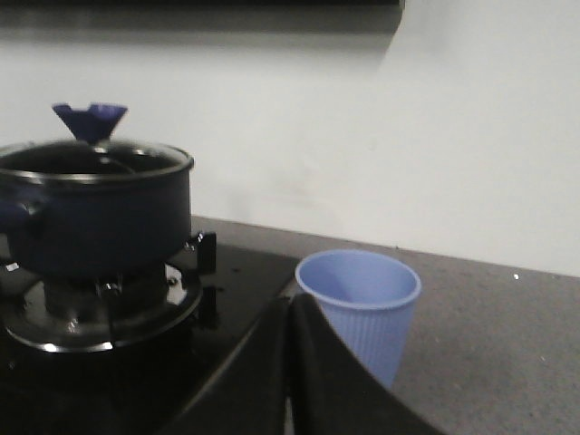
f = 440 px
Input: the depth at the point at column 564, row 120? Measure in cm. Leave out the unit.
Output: 50.4
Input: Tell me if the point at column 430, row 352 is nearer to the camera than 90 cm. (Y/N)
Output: Y
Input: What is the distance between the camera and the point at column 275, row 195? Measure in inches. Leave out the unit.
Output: 25.5
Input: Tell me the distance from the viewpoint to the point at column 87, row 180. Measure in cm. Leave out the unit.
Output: 33.3
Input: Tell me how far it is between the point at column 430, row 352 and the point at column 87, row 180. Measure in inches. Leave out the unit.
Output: 12.5
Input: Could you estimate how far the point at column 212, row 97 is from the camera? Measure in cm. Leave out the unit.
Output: 63.5
